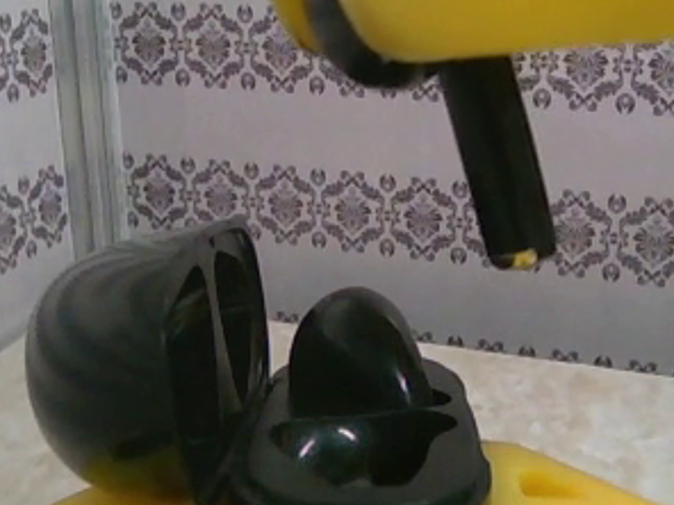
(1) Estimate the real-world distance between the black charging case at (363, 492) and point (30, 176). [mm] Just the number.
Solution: 725
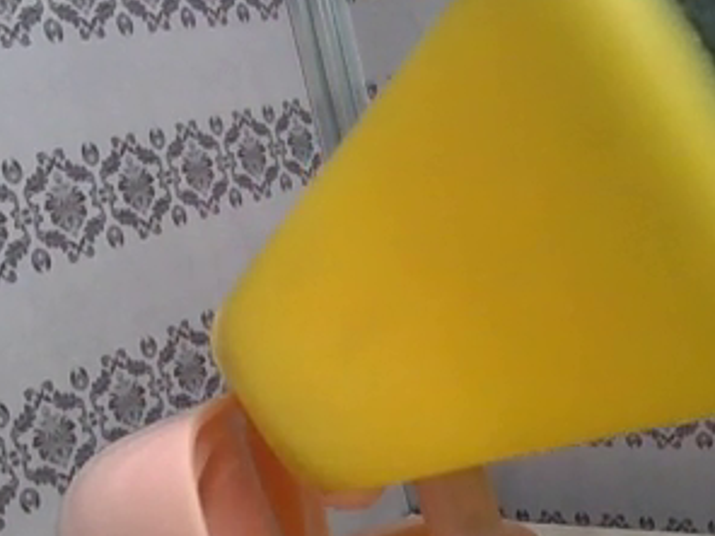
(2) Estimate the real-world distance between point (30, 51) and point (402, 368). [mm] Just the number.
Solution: 608
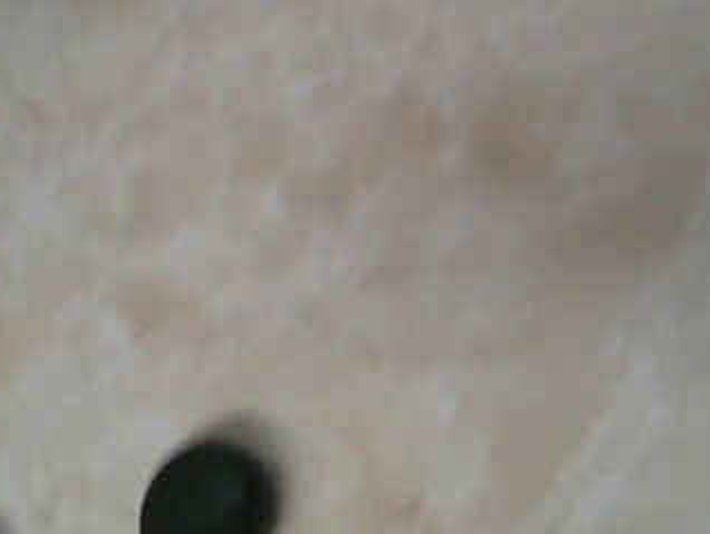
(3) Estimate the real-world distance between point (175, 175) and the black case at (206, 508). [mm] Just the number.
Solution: 160
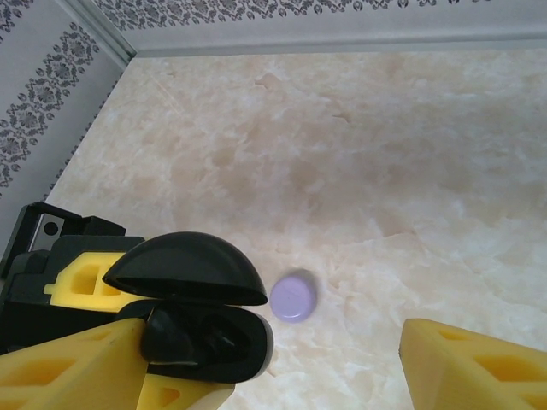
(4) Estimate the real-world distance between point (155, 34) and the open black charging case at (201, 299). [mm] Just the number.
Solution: 721
